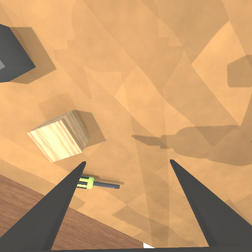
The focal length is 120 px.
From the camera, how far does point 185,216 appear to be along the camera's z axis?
31.5 cm

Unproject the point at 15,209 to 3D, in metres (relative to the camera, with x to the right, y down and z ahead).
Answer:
(-1.272, 0.955, 1.420)

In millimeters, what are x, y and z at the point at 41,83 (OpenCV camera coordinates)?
(-121, -61, 176)

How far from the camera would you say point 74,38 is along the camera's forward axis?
0.154 meters

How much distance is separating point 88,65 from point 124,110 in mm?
79

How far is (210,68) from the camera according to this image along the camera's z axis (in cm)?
16.9

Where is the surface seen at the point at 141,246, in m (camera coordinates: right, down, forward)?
(0.223, 1.769, 1.816)

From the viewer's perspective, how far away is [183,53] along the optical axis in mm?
161

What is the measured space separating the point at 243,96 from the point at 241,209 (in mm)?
298

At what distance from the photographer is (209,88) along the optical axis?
181 mm

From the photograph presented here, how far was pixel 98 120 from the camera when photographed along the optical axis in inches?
7.91

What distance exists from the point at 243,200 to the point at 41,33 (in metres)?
0.499

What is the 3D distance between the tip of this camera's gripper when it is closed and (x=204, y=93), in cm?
15.4

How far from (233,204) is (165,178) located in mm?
201

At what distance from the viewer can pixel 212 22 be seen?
148mm

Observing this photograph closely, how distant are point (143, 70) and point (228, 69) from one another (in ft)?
0.387

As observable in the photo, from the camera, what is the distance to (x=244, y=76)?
0.174 m

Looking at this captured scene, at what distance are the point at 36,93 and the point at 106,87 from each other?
0.103 metres

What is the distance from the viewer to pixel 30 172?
0.246m
